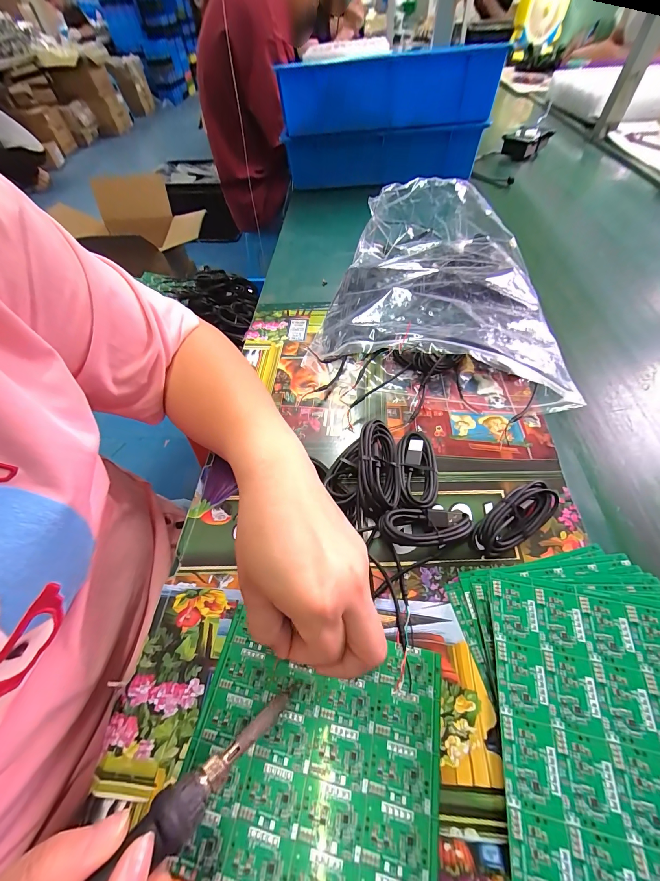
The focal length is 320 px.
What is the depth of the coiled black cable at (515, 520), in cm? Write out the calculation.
Edge pixels: (478, 552), (554, 491)
Actual span ~ 7.6 cm
Span in the image = sqrt((554 - 478)**2 + (552 - 491)**2) = 97 px
Depth = focal length * actual span / span in the image = 320 * 7.6 / 97 = 25.1 cm
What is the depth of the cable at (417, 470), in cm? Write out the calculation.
Edge pixels: (414, 431), (420, 509)
Actual span ~ 6.9 cm
Span in the image = sqrt((420 - 414)**2 + (509 - 431)**2) = 78 px
Depth = focal length * actual span / span in the image = 320 * 6.9 / 78 = 28.3 cm
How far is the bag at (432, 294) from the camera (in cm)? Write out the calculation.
Edge pixels: (311, 351), (560, 351)
Actual span ~ 30.2 cm
Span in the image = 560 - 311 = 249 px
Depth = focal length * actual span / span in the image = 320 * 30.2 / 249 = 38.8 cm
